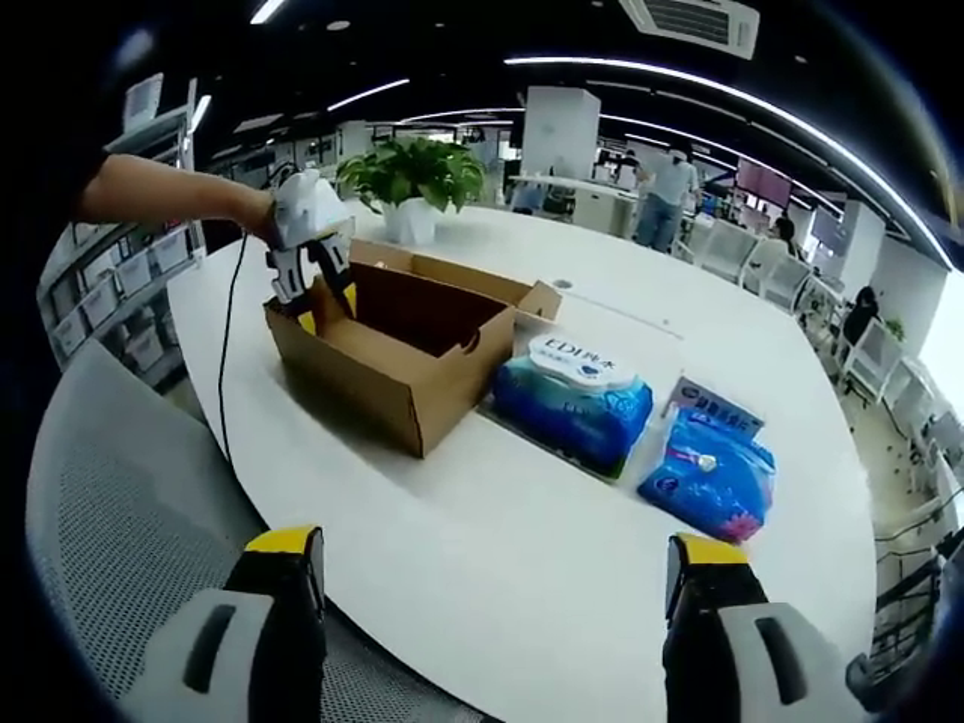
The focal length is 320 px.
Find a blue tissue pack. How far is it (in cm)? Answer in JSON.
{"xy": [570, 398], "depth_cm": 27.3}
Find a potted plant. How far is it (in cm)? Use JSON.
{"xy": [416, 176], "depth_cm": 62.3}
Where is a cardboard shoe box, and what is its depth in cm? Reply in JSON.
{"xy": [413, 362], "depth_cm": 38.2}
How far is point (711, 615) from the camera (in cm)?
5.1
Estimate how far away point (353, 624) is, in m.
0.16
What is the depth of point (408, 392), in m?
0.22
